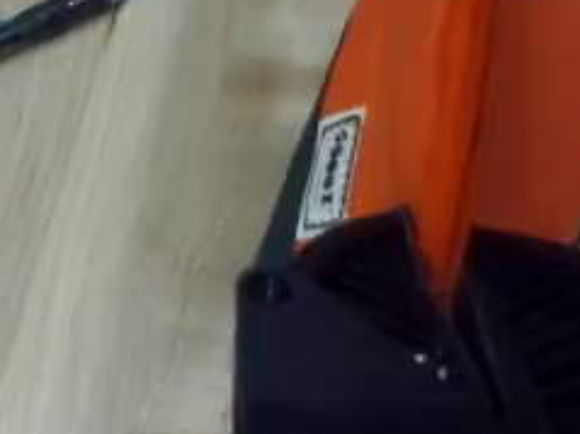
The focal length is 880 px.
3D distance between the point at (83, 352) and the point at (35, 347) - 16 millimetres.
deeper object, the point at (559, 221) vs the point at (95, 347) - The point at (95, 347).
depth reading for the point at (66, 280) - 280 millimetres.
